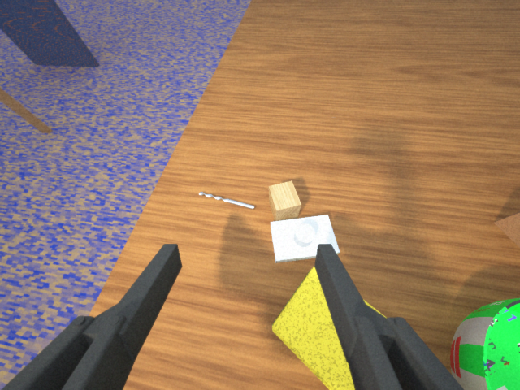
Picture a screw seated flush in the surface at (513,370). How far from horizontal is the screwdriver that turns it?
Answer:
90°
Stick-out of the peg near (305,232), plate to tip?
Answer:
0.6 inches
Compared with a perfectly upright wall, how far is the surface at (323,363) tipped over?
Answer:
90°
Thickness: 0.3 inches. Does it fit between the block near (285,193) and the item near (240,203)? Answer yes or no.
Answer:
Yes
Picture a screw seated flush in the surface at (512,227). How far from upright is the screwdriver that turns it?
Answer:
90°
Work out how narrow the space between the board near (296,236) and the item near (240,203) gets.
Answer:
1.1 inches
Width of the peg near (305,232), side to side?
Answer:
0.7 inches
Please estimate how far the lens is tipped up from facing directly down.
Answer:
30°
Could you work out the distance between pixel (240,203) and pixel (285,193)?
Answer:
2.3 inches
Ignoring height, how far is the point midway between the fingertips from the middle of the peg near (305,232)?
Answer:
2.2 inches
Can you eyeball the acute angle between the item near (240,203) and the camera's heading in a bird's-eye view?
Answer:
67°
